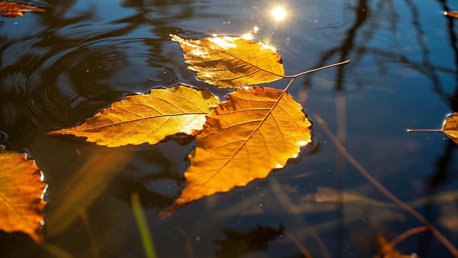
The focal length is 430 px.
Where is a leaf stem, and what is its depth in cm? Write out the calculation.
Location: (318, 69)
Edges: (283, 77), (349, 61)
Apparent size = √((349 - 283)² + (77 - 61)²) = 68 px
Physical size ≈ 2.7 cm
Distance from the camera = focal length · physical size / apparent size = 430 · 2.7 / 68 = 17.1 cm
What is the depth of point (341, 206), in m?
0.124
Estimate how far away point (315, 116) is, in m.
0.149
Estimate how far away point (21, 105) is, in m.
0.154
